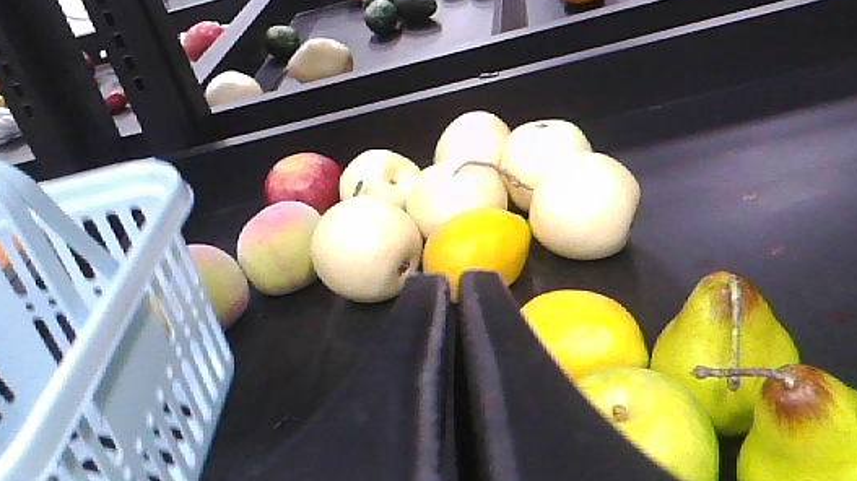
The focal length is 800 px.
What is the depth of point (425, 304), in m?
0.103
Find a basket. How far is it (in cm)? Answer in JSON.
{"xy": [83, 363], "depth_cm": 35.6}
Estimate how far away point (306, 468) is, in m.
0.069
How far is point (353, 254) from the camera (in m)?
0.603
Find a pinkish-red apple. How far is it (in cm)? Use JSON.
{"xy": [275, 238], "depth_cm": 66.3}
